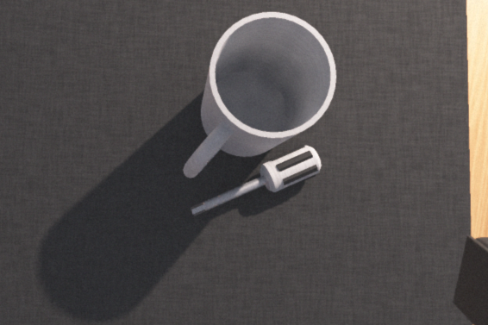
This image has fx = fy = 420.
Question: distance gripper fingertips→the mug at x=263, y=86?
A: 26.9 cm B: 204.7 cm C: 52.9 cm D: 104.0 cm
Answer: A

Question: How far am I from the screwdriver at x=272, y=176, measured at the fingertips?
A: 95.0 cm B: 46.8 cm C: 23.1 cm D: 11.4 cm
Answer: C

Question: please estimate depth for the spot at x=343, y=139
A: 33.5 cm B: 21.7 cm
Answer: A

